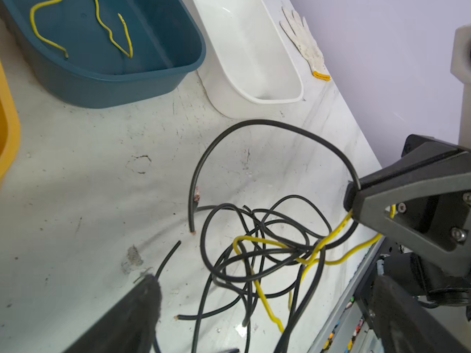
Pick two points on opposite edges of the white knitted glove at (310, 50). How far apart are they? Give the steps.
True span ≈ 22.0 cm
Edge pixels: (282, 7), (330, 79)
Span in pixels = √((330 - 282)² + (79 - 7)²) = 87 px
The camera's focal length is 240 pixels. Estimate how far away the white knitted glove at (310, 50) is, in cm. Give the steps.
Depth = focal length × true span / span in pixels = 240 × 22.0 / 87 = 60.7 cm
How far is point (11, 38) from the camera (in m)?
0.225
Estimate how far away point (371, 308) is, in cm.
37.8
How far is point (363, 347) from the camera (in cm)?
34.9
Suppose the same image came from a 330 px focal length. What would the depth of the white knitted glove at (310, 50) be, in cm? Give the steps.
Depth = focal length × true span / span in pixels = 330 × 22.0 / 87 = 83.4 cm
